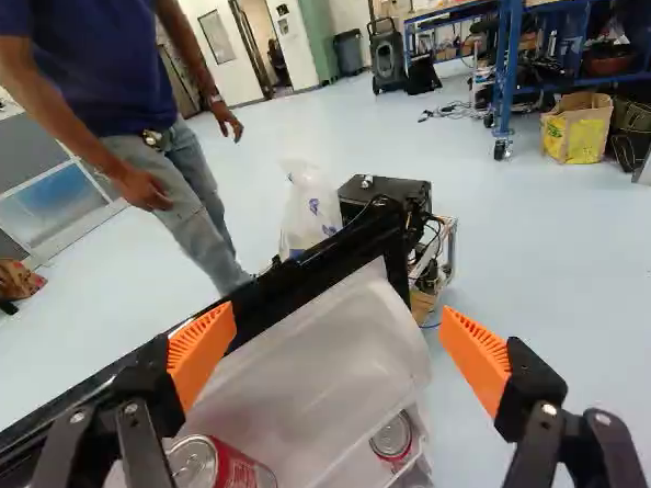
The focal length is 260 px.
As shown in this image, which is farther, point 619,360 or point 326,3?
point 326,3

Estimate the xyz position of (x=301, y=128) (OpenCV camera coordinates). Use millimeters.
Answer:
(-334, -1654, 3844)

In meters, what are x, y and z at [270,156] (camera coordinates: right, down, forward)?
(-0.672, -1.067, 3.272)

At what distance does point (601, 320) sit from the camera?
80.5 cm

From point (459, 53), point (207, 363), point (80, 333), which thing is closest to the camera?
point (207, 363)

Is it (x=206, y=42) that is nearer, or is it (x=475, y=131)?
(x=475, y=131)

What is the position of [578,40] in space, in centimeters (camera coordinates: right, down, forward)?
(155.1, -125.7, 149.9)

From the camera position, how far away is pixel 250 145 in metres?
3.930

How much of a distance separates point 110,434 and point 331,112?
15.011ft

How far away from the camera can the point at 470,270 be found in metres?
1.128

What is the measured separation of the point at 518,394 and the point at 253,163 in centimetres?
339.9

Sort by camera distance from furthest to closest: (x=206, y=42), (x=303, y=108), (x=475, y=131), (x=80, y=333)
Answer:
1. (x=206, y=42)
2. (x=303, y=108)
3. (x=475, y=131)
4. (x=80, y=333)

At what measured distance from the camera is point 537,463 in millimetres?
77

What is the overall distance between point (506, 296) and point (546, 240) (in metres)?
0.405

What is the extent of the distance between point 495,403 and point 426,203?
87.1cm

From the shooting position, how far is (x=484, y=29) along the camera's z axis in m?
2.975

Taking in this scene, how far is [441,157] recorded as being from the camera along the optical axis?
2060 mm

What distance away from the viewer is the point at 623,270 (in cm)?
91.5

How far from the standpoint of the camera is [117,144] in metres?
0.897

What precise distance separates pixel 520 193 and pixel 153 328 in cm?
216.0

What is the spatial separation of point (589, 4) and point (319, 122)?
297.6 centimetres

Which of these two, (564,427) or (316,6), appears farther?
(316,6)

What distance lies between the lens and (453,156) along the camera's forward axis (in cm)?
201.9
